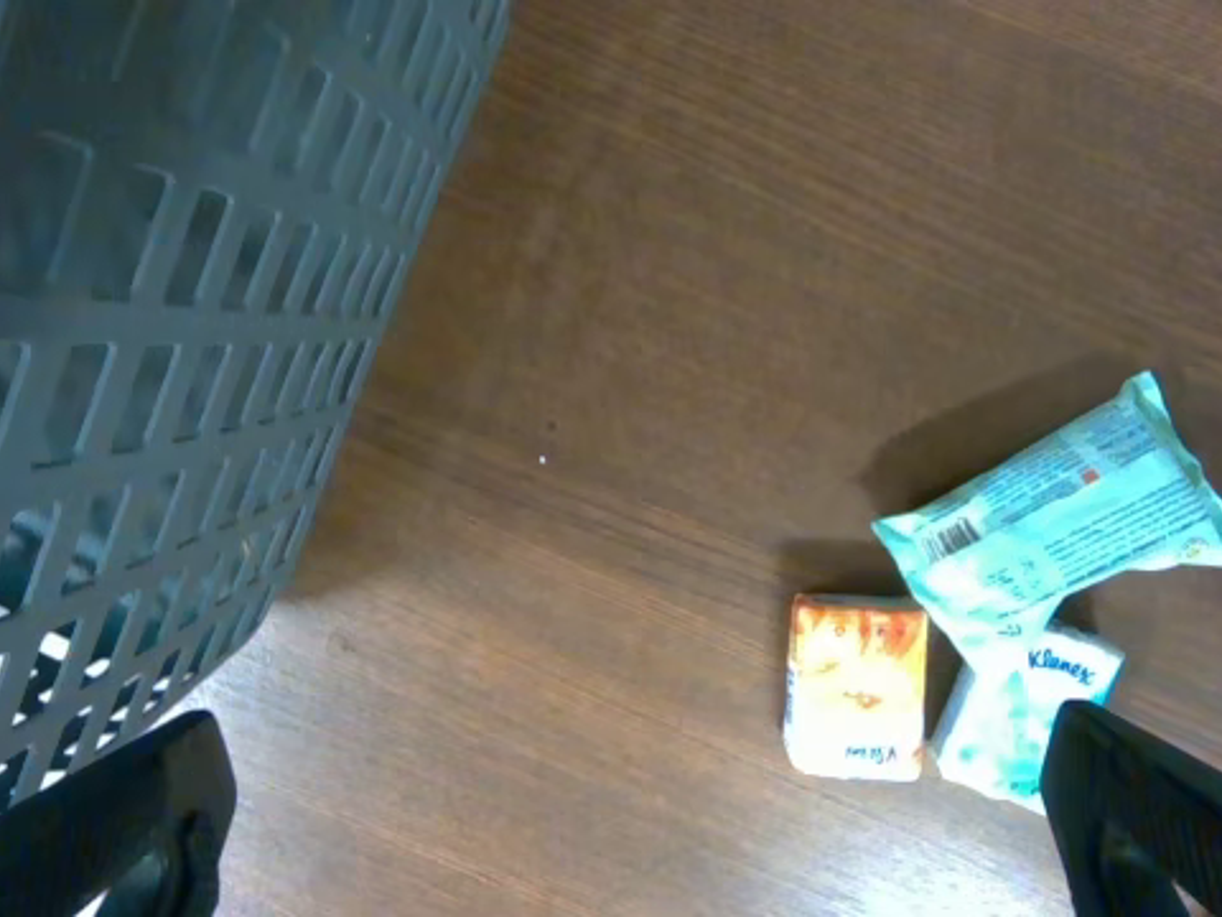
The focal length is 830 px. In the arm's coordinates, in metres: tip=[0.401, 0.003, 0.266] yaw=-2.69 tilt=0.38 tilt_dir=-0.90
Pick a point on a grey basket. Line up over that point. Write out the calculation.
Grey basket: at (136, 174)
Spot straight below the gripper: (697, 486)
Error right in the image ≈ -0.105 m
Error up in the image ≈ 0.083 m
Image right, in the arm's axes = (cos(yaw), sin(yaw)) = (cos(-2.69), sin(-2.69)) = (-0.900, -0.436)
Image up, in the arm's axes = (-sin(yaw), cos(yaw)) = (0.436, -0.900)
Move = error right · image right + error up · image up = -0.105 · (-0.900, -0.436) + 0.083 · (0.436, -0.900) = (0.131, -0.029) m
Target = tip + move = (0.401, 0.003) + (0.131, -0.029) = (0.532, -0.026) m
Length of the move = √(0.131² + (-0.029)²) = 0.134 m
Lined up before the move (within 0.02 m)? 0.134 ≥ 0.02, so no
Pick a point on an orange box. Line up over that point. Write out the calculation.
Orange box: at (859, 638)
Spot straight below the gripper: (697, 486)
Error right in the image ≈ 0.068 m
Error up in the image ≈ -0.059 m
Image right, in the arm's axes = (cos(yaw), sin(yaw)) = (cos(-2.69), sin(-2.69)) = (-0.900, -0.436)
Image up, in the arm's axes = (-sin(yaw), cos(yaw)) = (0.436, -0.900)
Move = error right · image right + error up · image up = 0.068 · (-0.900, -0.436) + (-0.059) · (0.436, -0.900) = (-0.087, 0.023) m
Target = tip + move = (0.401, 0.003) + (-0.087, 0.023) = (0.314, 0.026) m
Length of the move = √((-0.087)² + 0.023²) = 0.090 m
Lined up before the move (within 0.02 m)? 0.090 ≥ 0.02, so no
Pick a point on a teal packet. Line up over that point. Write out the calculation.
Teal packet: at (1095, 508)
Spot straight below the gripper: (697, 486)
Error right in the image ≈ 0.156 m
Error up in the image ≈ -0.001 m
Image right, in the arm's axes = (cos(yaw), sin(yaw)) = (cos(-2.69), sin(-2.69)) = (-0.900, -0.436)
Image up, in the arm's axes = (-sin(yaw), cos(yaw)) = (0.436, -0.900)
Move = error right · image right + error up · image up = 0.156 · (-0.900, -0.436) + (-0.001) · (0.436, -0.900) = (-0.141, -0.067) m
Target = tip + move = (0.401, 0.003) + (-0.141, -0.067) = (0.260, -0.064) m
Length of the move = √((-0.141)² + (-0.067)²) = 0.156 m
Lined up before the move (within 0.02 m)? 0.156 ≥ 0.02, so no
